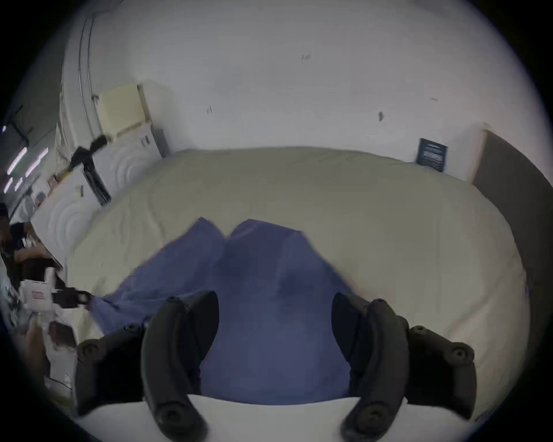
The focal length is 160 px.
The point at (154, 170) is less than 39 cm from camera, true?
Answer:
no
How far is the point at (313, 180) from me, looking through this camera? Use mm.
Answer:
Close to 460 mm.
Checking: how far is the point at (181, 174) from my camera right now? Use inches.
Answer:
26.1 in from the camera.
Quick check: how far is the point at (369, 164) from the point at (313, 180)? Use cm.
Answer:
Somewhere around 26.1 cm.
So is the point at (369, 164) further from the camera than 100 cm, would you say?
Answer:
no
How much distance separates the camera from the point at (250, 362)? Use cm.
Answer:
Maybe 16.0 cm.
